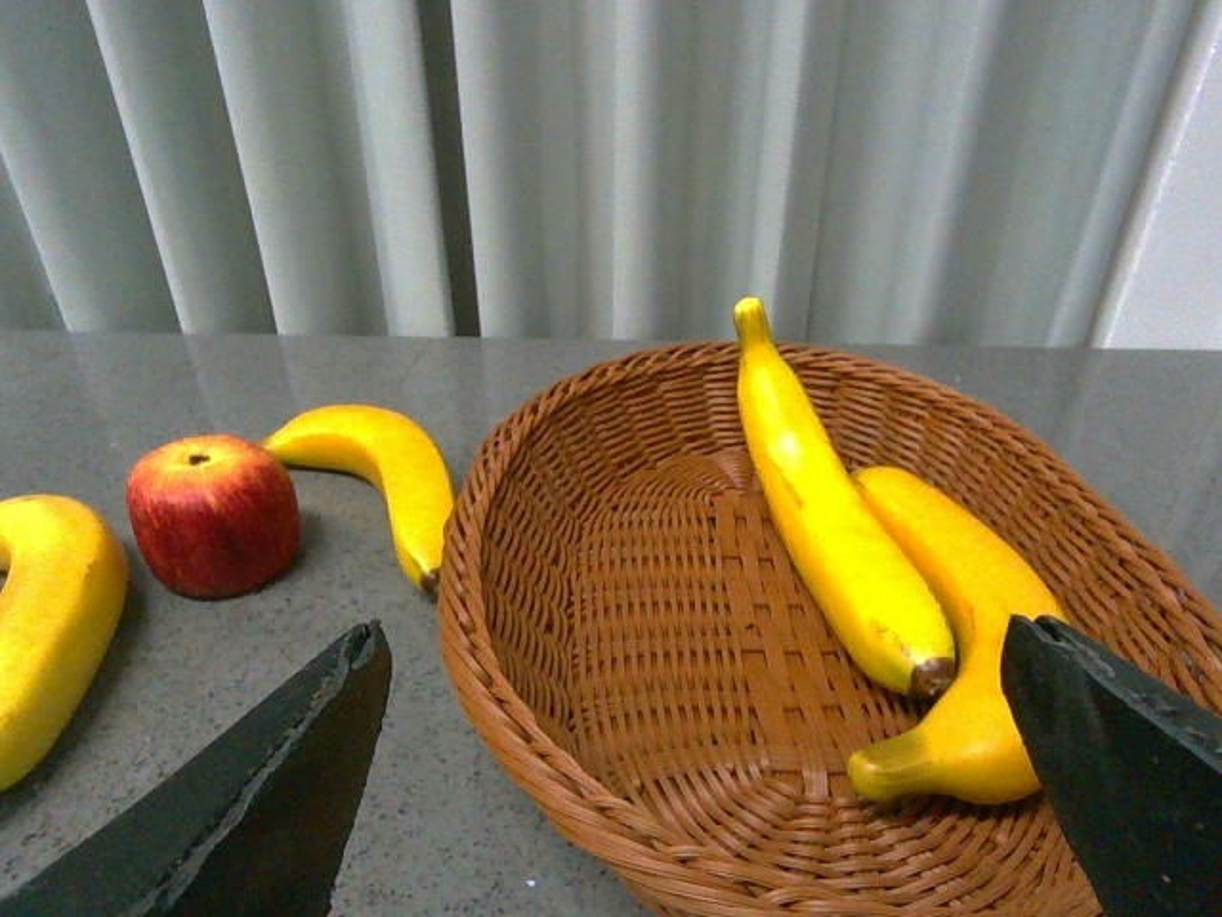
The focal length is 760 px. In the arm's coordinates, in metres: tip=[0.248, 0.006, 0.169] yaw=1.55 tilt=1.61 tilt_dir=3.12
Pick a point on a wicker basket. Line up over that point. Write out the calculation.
Wicker basket: at (652, 673)
Going straight down, the gripper lands: below the image
Error right in the image ~ 0.004 m
Error up in the image ~ 0.146 m
Image right, in the arm's axes = (cos(yaw), sin(yaw)) = (cos(1.55), sin(1.55)) = (0.021, 1.000)
Image up, in the arm's axes = (-sin(yaw), cos(yaw)) = (-1.000, 0.021)
Move = error right * image right + error up * image up = 0.004 * (0.021, 1.000) + 0.146 * (-1.000, 0.021) = (-0.146, 0.007) m
Goal = tip + move = (0.248, 0.006) + (-0.146, 0.007) = (0.102, 0.013) m
Distance to move = sqrt((-0.146)**2 + 0.007**2) = 0.146 m
Already lined up (within 0.02 m)? 0.146 >= 0.02, so no
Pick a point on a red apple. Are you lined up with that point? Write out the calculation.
Red apple: at (214, 514)
Going straight down, the gripper lands: below the image
Error right in the image ~ -0.182 m
Error up in the image ~ 0.198 m
Image right, in the arm's axes = (cos(yaw), sin(yaw)) = (cos(1.55), sin(1.55)) = (0.021, 1.000)
Image up, in the arm's axes = (-sin(yaw), cos(yaw)) = (-1.000, 0.021)
Move = error right * image right + error up * image up = -0.182 * (0.021, 1.000) + 0.198 * (-1.000, 0.021) = (-0.202, -0.178) m
Goal = tip + move = (0.248, 0.006) + (-0.202, -0.178) = (0.046, -0.172) m
Distance to move = sqrt((-0.202)**2 + (-0.178)**2) = 0.269 m
Lined up (within 0.02 m)? 0.269 >= 0.02, so no
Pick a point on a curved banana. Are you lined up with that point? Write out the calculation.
Curved banana: at (375, 444)
Going straight down, the gripper lands: below the image
Error right in the image ~ -0.139 m
Error up in the image ~ 0.287 m
Image right, in the arm's axes = (cos(yaw), sin(yaw)) = (cos(1.55), sin(1.55)) = (0.021, 1.000)
Image up, in the arm's axes = (-sin(yaw), cos(yaw)) = (-1.000, 0.021)
Move = error right * image right + error up * image up = -0.139 * (0.021, 1.000) + 0.287 * (-1.000, 0.021) = (-0.290, -0.133) m
Goal = tip + move = (0.248, 0.006) + (-0.290, -0.133) = (-0.042, -0.127) m
Distance to move = sqrt((-0.290)**2 + (-0.133)**2) = 0.319 m
Lined up (within 0.02 m)? 0.319 >= 0.02, so no
